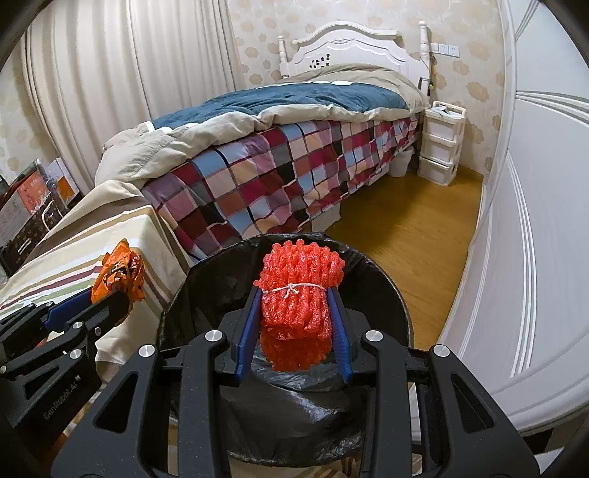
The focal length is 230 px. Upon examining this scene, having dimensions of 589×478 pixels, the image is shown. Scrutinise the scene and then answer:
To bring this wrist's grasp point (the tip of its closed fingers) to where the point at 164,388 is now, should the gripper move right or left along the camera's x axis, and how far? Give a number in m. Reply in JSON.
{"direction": "left", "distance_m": 0.048}

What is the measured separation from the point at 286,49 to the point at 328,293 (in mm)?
2703

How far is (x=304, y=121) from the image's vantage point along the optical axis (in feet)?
2.04

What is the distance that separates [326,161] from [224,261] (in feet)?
1.93

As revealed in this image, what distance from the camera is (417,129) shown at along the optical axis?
1.30 metres

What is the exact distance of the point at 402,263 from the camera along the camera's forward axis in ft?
3.10

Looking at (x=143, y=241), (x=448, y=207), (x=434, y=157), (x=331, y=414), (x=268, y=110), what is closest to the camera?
(x=331, y=414)

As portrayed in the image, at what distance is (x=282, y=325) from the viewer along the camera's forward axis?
0.10 m

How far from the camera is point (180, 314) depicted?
241 millimetres

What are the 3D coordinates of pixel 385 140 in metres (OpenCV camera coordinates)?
(0.464, -0.497, 1.027)

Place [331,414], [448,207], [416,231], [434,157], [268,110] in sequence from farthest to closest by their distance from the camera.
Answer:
[434,157] → [448,207] → [416,231] → [268,110] → [331,414]

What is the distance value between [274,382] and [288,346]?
0.19 m

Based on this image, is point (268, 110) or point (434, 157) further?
point (434, 157)

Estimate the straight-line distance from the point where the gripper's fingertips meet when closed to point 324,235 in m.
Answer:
0.17

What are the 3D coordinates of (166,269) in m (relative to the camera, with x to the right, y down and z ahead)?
(-0.172, 0.043, 0.266)

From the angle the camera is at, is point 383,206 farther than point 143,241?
Yes

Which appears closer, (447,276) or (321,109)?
(321,109)

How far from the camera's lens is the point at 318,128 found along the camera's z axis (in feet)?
2.22

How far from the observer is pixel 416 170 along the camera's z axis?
1508mm

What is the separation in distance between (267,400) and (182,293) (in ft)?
0.56

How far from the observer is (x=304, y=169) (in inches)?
27.49

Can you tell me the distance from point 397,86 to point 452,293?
4.092 feet

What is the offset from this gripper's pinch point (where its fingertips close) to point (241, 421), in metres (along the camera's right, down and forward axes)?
(-0.058, 0.157, 0.045)

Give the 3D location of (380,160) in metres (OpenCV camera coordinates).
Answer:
(0.425, -0.388, 1.038)

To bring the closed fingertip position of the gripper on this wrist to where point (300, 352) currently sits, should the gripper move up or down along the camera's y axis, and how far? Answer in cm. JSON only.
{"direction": "down", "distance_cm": 2.4}

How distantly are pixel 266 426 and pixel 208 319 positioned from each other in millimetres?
157

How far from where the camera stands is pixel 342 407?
205 millimetres
